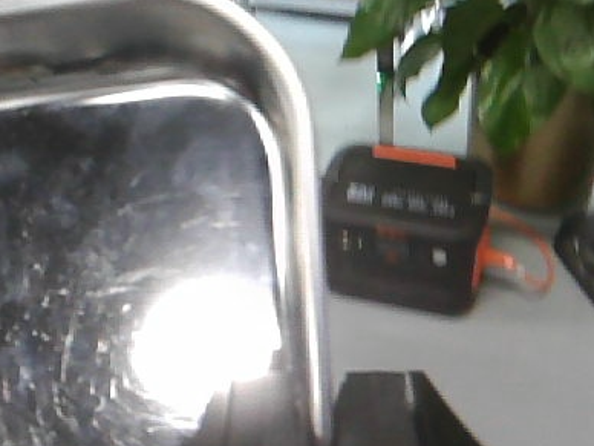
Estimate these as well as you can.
the surface at [339, 416] depth: 10 centimeters
the surface at [0, 311] camera depth: 19 centimeters
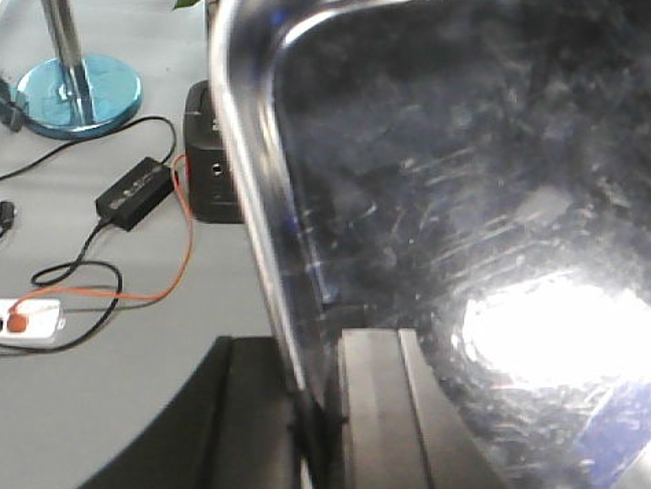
the surface at [55, 349] depth: 122 centimeters
the surface at [234, 271] camera depth: 137 centimeters
